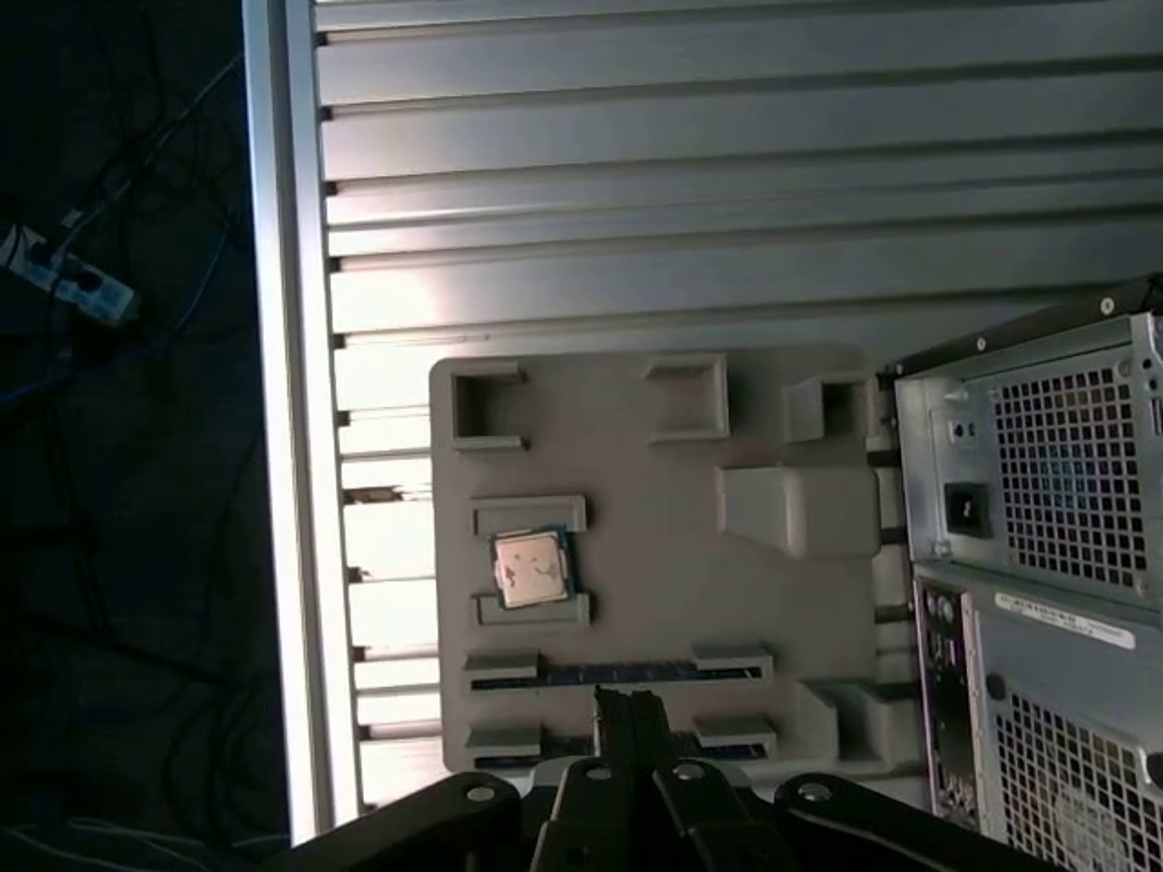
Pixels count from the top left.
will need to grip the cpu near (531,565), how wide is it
3.6 cm.
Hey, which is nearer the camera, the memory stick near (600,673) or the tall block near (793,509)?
The tall block.
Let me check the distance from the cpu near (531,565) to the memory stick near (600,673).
6.2 cm.
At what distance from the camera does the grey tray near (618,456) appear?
36.0 cm.
